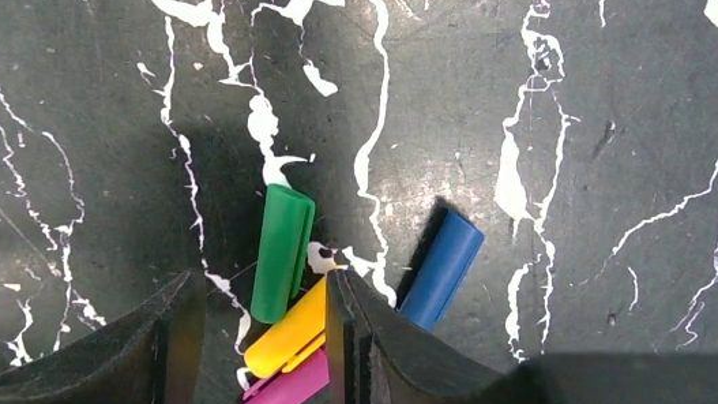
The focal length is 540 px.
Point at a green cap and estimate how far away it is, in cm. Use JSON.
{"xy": [288, 219], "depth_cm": 15.0}
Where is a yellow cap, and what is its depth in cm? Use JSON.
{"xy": [297, 336], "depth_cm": 16.4}
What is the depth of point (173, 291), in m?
0.12
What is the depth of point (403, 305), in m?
0.17
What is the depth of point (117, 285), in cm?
16.8
